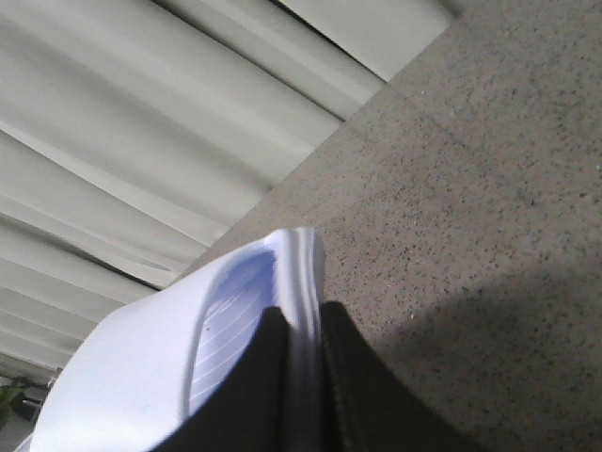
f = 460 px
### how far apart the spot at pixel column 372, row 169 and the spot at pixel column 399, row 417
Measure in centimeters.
39 cm

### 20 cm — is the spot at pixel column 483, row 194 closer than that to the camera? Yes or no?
no

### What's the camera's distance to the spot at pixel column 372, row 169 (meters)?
0.45 m

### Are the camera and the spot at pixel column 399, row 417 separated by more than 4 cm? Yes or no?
yes

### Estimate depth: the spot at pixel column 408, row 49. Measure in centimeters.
48 cm

